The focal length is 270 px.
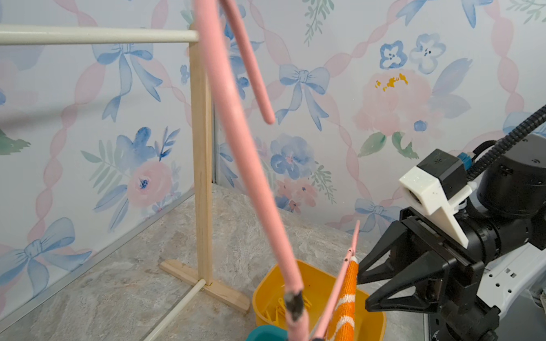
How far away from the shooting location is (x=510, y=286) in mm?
403

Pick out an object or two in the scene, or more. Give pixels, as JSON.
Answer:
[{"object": "pink wire hanger", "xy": [253, 161]}]

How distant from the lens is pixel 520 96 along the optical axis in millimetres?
548

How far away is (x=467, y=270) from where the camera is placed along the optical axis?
8.72 inches

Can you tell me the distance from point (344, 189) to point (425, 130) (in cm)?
27.2

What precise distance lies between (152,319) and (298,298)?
558 mm

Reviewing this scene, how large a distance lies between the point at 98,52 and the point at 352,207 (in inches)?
27.28

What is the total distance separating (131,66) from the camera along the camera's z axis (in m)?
0.644

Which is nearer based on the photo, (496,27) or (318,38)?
(496,27)

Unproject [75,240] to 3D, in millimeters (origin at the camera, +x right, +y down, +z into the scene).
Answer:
(-405, 140, 615)

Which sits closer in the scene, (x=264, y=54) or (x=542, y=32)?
(x=542, y=32)

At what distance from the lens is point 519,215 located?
0.786ft

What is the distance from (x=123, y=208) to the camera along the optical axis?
0.705 m

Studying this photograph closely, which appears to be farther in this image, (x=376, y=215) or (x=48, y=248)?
(x=376, y=215)

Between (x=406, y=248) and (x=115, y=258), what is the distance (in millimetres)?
619

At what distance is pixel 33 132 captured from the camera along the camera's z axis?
20.13 inches

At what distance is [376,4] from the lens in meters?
0.610

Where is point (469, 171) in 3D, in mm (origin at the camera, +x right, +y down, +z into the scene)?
(175, 1, 224)
